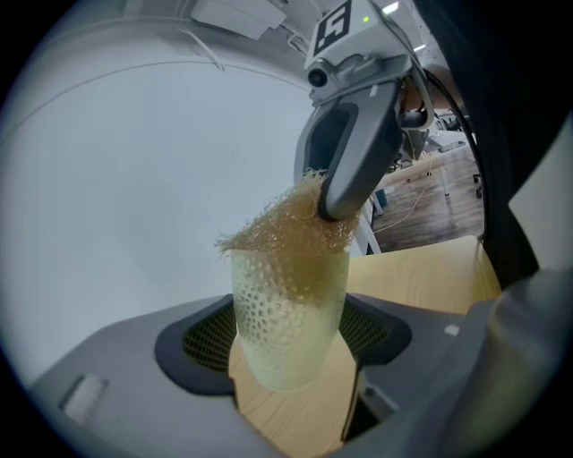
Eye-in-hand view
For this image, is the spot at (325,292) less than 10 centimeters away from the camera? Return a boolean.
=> True
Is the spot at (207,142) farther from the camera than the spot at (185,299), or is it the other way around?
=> The spot at (207,142).
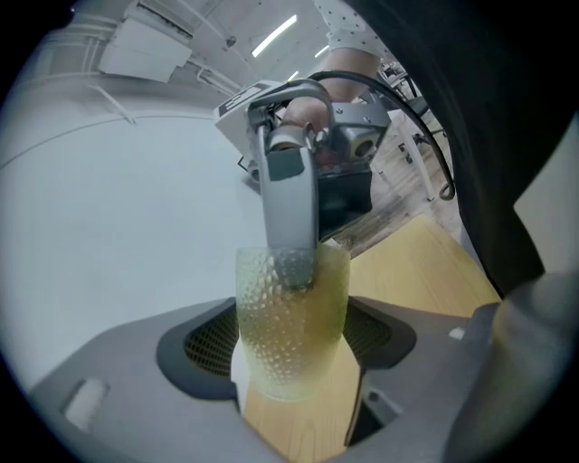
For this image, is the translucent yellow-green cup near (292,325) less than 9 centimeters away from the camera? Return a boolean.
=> True
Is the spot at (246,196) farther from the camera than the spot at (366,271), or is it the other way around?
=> The spot at (246,196).
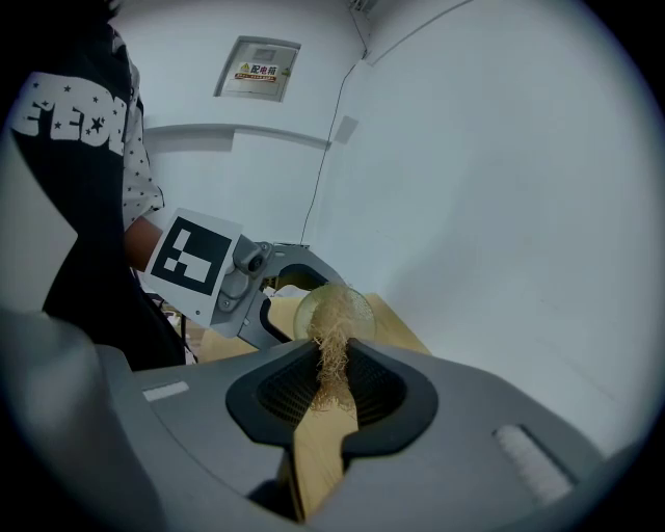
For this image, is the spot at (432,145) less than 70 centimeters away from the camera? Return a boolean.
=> True
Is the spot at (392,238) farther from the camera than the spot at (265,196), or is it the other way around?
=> The spot at (265,196).
